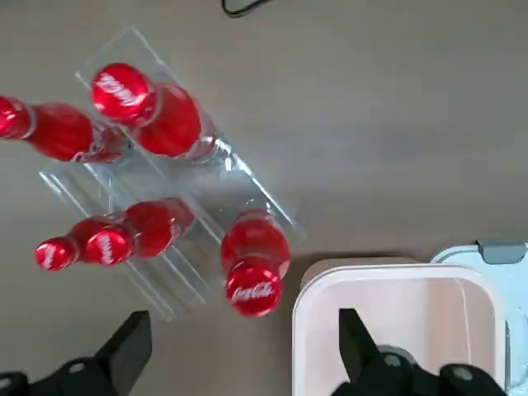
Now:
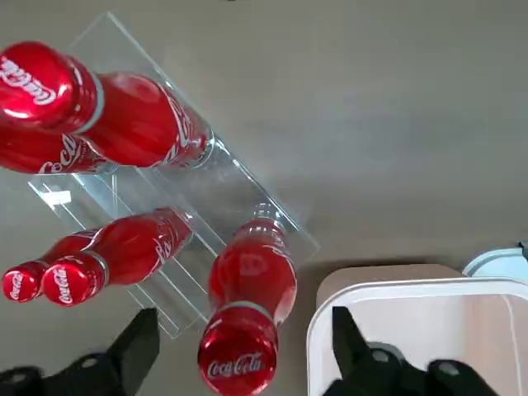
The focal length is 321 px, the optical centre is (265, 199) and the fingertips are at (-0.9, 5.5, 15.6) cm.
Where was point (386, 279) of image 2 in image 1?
[363, 265]
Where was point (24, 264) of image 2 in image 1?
[52, 239]
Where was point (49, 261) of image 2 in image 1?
[76, 236]
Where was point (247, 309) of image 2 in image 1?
[258, 257]
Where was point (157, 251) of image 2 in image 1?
[170, 230]
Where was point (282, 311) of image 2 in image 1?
[281, 267]
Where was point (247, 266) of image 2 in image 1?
[254, 232]
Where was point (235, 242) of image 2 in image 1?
[238, 222]
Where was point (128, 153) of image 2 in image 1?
[164, 146]
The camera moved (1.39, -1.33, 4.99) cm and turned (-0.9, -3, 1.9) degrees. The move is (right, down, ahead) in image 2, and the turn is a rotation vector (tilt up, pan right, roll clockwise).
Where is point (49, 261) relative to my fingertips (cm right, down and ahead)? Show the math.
In image 1: (76, 236)
Lens distortion: small
Without the rotation = (76, 236) rotated by (0.9, 3, -1.9) degrees = (99, 236)
Parallax in x = 99 - 49 = 50 px
Pixels from centre = 99 - 265 = -166 px
Depth = (focal length · move right - pixels from centre · move ahead) / parallax = (321 · 1.39 - (-166) · 4.99) / 50 = (446.19 - (-828.34)) / 50 = 1274.53 / 50 = 25.5 cm
Right of the camera ≈ -17.4 cm
Down from the camera ≈ 5.0 cm
From the fingertips = (right, down, depth) - fingertips = (-17.4, 5.0, 25.5) - (-0.9, 5.5, 15.6) = (-16.5, -0.5, 9.9) cm
Between the fingers? no
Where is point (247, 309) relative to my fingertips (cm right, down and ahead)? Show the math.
In image 1: (258, 257)
Lens distortion: small
Without the rotation = (258, 257) rotated by (0.9, 3, -1.9) degrees = (277, 252)
Parallax in y = 252 - 309 = -57 px
Pixels from centre = 252 - 199 = 53 px
Depth = (focal length · move down - pixels from centre · move ahead) / parallax = (321 · (-1.33) - 53 · 4.99) / (-57) = (-426.93 - 264.47) / (-57) = -691.4 / (-57) = 12.1 cm
Right of the camera = (x - centre x) · depth / focal length = (247 - 265) · 12.1 / 321 = -0.7 cm
Down from the camera = (y - centre y) · depth / focal length = (309 - 199) · 12.1 / 321 = 4.1 cm
From the fingertips = (right, down, depth) - fingertips = (-0.7, 4.1, 12.1) - (-0.9, 5.5, 15.6) = (0.2, -1.4, -3.5) cm
Between the fingers? maybe
